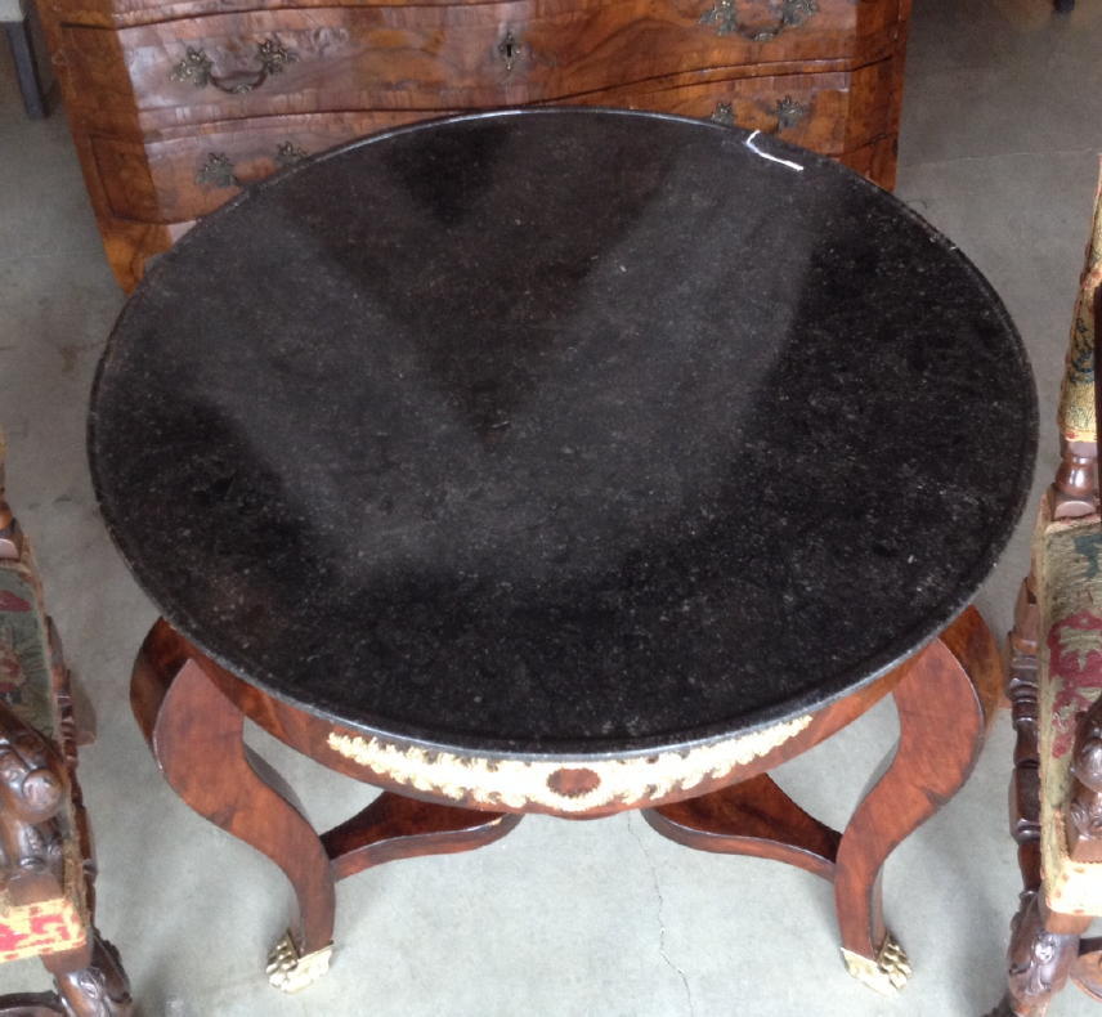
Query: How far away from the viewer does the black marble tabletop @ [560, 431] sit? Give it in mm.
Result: 2094 millimeters.
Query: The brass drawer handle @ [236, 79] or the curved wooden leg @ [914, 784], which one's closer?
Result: The curved wooden leg.
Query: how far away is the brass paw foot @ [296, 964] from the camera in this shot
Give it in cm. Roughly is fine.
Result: 246 centimeters.
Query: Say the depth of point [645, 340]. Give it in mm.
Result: 2185 millimeters.
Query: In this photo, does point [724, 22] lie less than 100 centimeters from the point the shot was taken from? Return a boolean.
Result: False
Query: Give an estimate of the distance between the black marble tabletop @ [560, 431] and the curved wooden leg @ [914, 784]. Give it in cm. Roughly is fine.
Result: 53 centimeters.
